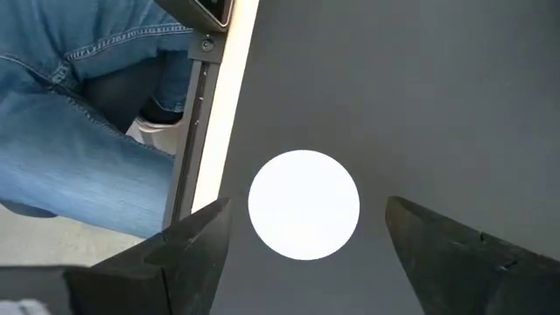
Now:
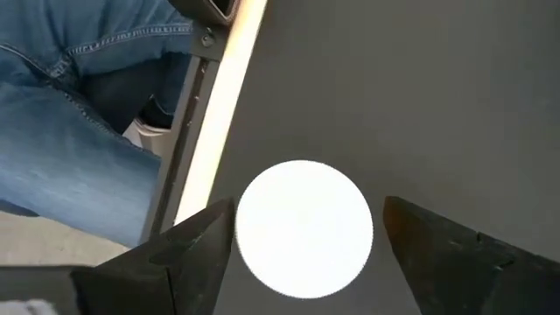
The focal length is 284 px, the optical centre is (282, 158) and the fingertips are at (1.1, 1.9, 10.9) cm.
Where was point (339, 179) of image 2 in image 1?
[334, 167]
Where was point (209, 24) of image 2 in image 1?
[208, 31]
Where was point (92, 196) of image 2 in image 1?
[104, 193]
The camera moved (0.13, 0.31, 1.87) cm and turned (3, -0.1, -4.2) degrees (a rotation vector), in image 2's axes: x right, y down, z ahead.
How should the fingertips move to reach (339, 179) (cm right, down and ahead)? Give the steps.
Match in image 1: (334, 167)
Lens distortion: small
With the camera's turn undone = (334, 167) rotated by (-3, 0.1, 4.2) degrees = (333, 186)
Parallax in y = 186 - 179 = 7 px, too small to triangulate
Depth by eye: about 9.5 cm
Right of the camera = (x - centre x) * depth / focal length = (339 - 282) * 9.5 / 284 = 1.9 cm
Down from the camera = (y - centre y) * depth / focal length = (179 - 158) * 9.5 / 284 = 0.7 cm
Offset = (right, down, depth) - fingertips = (1.9, 0.7, 9.5) - (1.1, 1.9, 10.9) = (0.8, -1.2, -1.4) cm
Would the fingertips close on that exact spot? maybe
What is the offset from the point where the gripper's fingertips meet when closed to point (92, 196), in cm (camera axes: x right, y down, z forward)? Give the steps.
Match in image 1: (104, 193)
Lens distortion: small
With the camera's turn undone = (104, 193) rotated by (-3, 0.1, 4.2) degrees = (101, 195)
Parallax in x = 101 - 92 = 9 px, too small to triangulate
Depth by eye: about 26.9 cm
Right of the camera: about -18.2 cm
Down from the camera: about 3.6 cm
Offset = (right, down, depth) - fingertips = (-18.2, 3.6, 26.9) - (1.1, 1.9, 10.9) = (-19.3, 1.7, 16.0) cm
Would the fingertips close on that exact spot? no
